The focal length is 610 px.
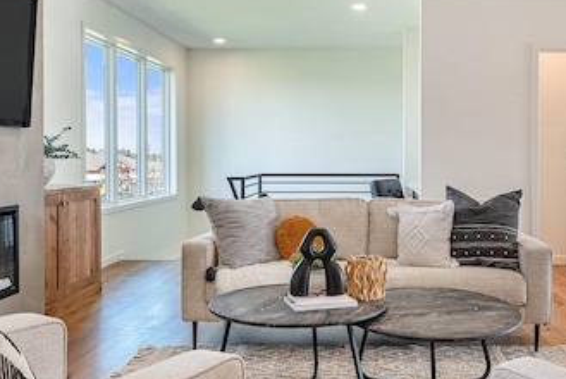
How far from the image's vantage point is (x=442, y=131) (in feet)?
15.5

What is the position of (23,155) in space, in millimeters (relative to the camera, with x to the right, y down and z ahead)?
(-1426, -196, 3577)

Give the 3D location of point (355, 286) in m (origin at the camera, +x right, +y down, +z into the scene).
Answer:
(0.32, 0.42, 2.64)

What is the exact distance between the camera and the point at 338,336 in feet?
11.9

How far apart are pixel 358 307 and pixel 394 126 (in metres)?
6.31

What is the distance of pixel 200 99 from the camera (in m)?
8.86

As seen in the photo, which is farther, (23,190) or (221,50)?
(221,50)

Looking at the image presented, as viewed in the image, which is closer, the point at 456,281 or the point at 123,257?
the point at 456,281

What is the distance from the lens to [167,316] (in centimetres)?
425

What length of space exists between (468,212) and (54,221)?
2922mm

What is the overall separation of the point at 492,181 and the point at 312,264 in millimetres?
2633

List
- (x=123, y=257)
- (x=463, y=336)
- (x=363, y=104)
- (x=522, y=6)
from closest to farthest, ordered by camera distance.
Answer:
(x=463, y=336)
(x=522, y=6)
(x=123, y=257)
(x=363, y=104)

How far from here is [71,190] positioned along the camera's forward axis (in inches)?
190

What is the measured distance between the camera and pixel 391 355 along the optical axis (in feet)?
10.5

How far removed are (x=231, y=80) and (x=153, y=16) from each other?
2.20m

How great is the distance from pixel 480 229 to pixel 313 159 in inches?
209

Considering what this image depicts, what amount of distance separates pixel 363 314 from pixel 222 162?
6.63 meters

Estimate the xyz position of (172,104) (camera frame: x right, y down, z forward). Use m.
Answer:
(-1.46, -1.17, 8.41)

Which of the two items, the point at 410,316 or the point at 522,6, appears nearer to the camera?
the point at 410,316

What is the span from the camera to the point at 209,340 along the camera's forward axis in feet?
12.0

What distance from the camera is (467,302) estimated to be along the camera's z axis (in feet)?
8.80

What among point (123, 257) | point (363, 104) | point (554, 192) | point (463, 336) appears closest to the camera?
point (463, 336)

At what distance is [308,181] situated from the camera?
8.88 meters
